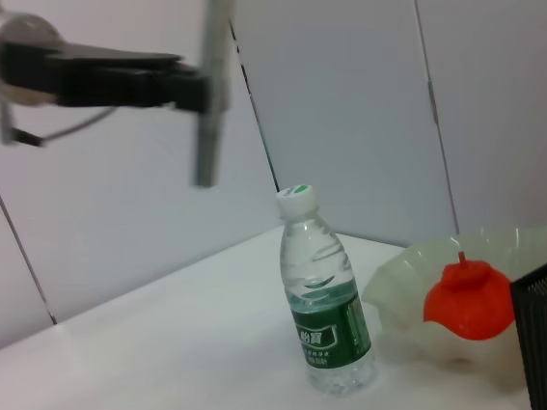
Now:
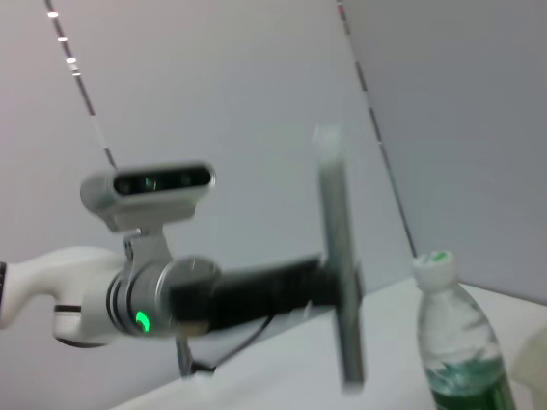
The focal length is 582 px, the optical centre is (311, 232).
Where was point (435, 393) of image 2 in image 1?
[296, 314]
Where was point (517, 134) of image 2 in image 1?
[373, 86]
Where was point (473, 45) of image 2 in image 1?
out of view
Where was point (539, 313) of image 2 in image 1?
[391, 251]
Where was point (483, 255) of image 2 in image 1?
[344, 201]
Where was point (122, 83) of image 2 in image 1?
out of view
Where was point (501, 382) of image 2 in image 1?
[353, 301]
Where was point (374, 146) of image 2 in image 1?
[243, 96]
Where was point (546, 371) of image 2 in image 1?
[392, 295]
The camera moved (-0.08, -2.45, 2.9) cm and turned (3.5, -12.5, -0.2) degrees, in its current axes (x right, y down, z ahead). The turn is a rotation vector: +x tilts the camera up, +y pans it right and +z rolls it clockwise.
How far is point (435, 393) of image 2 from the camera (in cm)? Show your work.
Match in image 1: (296, 314)
Lens distortion: small
Corrected for the turn = (296, 314) rotated by (-3.5, 12.5, 0.2) degrees = (425, 353)
Disparity in y = 353 - 393 = -40 px
Pixels from centre = 353 - 232 = 121 px
Depth = (focal length · move down - pixels from centre · move ahead) / disparity = (582 · (-2.45) - 121 · 2.9) / (-40) = (-1425.9 - 350.9) / (-40) = -1776.8 / (-40) = 44.4 cm
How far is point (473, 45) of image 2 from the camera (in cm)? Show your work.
Match in image 1: out of view, so can't triangulate
Estimated depth ≈ 67.4 cm
